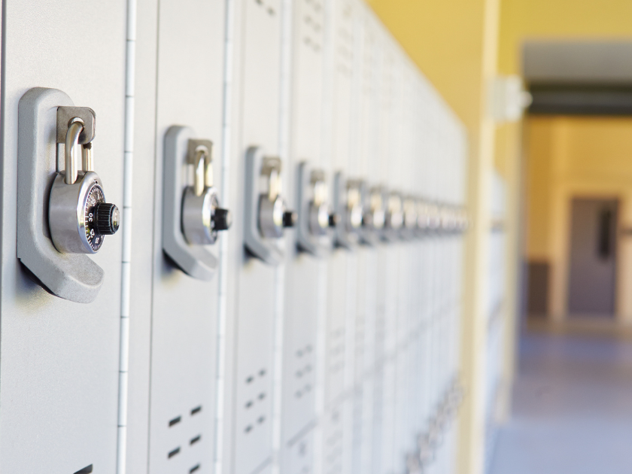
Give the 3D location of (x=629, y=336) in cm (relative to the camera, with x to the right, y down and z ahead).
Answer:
(521, 166, 1321)

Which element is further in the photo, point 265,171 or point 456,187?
point 456,187

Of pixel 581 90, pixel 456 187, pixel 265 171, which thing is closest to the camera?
pixel 265 171

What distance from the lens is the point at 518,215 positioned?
9.66 meters

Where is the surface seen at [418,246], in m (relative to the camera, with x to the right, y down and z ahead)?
(0.33, 0.03, 2.56)

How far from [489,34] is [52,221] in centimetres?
397

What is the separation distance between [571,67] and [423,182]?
7.54 metres

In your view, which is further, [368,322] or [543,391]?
[543,391]

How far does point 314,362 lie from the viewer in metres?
1.40

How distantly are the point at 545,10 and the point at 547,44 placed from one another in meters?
0.43

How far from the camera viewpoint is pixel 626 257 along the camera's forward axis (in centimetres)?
1626

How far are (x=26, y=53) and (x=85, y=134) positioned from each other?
0.21 ft

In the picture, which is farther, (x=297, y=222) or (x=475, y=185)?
(x=475, y=185)

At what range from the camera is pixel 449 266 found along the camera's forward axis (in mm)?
3396

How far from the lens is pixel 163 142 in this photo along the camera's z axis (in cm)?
75

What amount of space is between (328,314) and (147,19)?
0.86 meters

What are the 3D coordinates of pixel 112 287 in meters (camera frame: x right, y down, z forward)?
(-0.17, 0.04, 0.67)

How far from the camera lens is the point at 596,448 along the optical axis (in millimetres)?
6251

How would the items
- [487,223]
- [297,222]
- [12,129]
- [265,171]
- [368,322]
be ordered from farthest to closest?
[487,223], [368,322], [297,222], [265,171], [12,129]

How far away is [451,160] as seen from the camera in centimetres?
328

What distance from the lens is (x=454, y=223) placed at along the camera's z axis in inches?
133

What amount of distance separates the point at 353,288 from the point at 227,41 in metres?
0.86

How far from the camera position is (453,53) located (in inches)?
156
